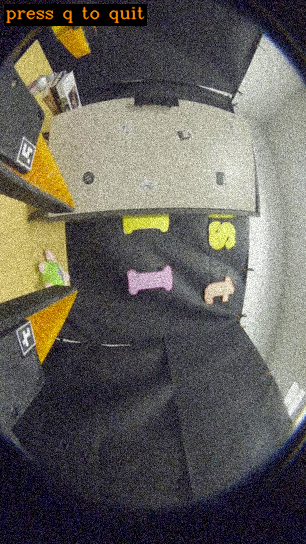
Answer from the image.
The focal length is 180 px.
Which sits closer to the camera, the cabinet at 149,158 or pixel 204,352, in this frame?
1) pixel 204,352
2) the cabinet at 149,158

2)

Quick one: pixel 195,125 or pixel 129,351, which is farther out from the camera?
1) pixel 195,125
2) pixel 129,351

2)

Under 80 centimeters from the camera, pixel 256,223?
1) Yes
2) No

2)

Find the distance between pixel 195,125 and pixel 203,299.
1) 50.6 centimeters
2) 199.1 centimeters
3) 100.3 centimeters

3)

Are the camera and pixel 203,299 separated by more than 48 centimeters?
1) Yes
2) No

1)

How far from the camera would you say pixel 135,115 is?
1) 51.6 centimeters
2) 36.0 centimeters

2)

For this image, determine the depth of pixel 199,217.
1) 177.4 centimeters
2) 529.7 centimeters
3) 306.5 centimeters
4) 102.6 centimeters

4)

